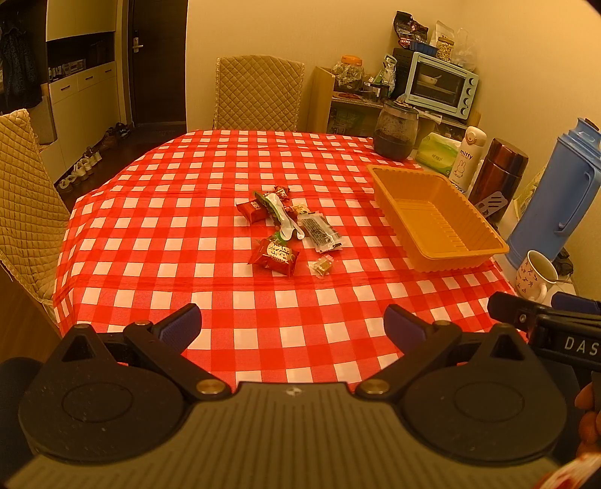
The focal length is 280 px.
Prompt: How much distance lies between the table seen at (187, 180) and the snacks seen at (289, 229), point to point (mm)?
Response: ~267 mm

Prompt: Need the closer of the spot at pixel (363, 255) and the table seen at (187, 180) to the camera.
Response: The spot at pixel (363, 255)

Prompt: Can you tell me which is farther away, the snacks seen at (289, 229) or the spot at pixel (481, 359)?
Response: The snacks seen at (289, 229)

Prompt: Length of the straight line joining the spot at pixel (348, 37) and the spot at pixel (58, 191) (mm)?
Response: ~2349 mm

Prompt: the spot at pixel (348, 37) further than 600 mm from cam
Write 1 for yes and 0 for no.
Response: 1

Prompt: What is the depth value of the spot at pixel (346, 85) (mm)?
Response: ~1268 mm

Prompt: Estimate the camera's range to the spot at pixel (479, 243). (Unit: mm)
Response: ~454 mm

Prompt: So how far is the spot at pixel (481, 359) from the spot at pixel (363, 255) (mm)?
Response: ~383 mm

